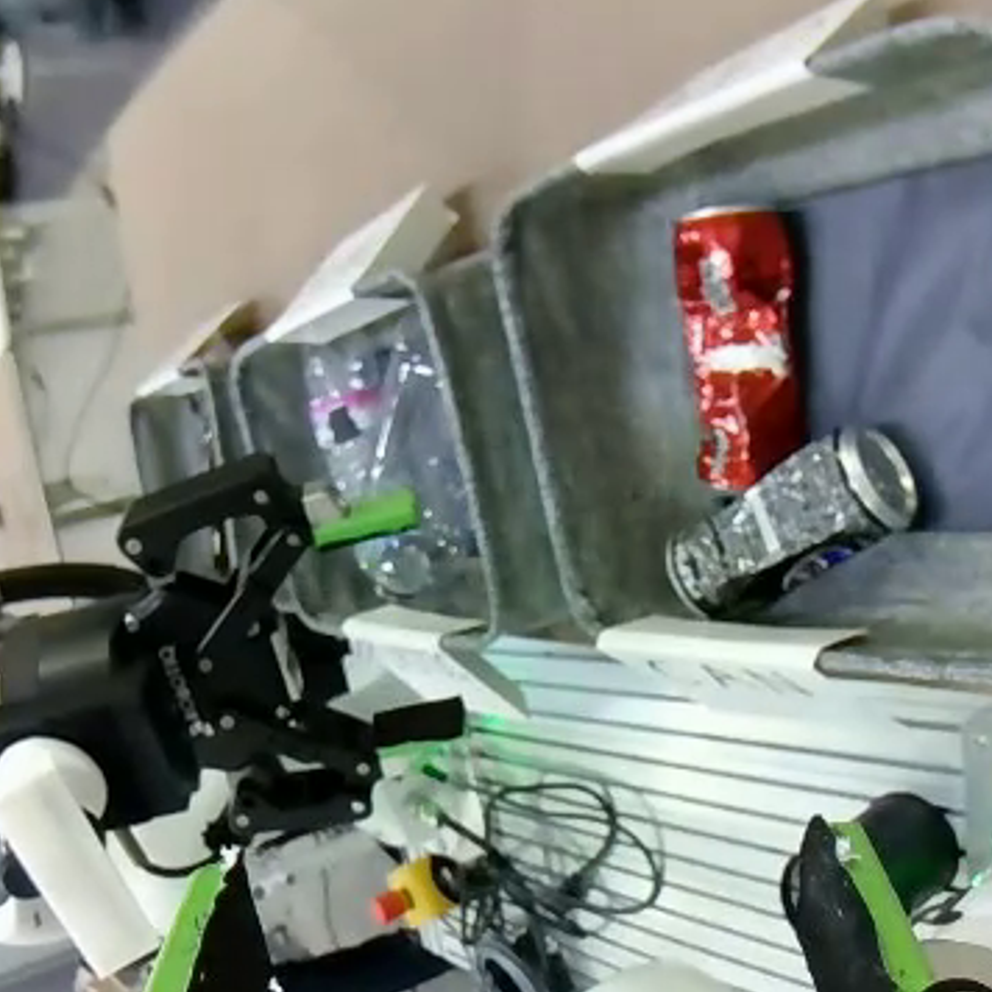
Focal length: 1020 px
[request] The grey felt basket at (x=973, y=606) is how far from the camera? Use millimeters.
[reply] Approximately 401 mm.
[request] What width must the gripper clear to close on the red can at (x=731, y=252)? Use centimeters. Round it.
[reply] I'd estimate 5 cm.
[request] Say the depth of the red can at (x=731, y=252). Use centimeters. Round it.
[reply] Depth: 42 cm.
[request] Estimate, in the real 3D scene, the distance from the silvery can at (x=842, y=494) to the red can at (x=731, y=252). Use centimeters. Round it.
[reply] My estimate is 12 cm.
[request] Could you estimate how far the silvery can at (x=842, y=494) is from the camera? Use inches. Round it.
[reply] It's 16 in away.
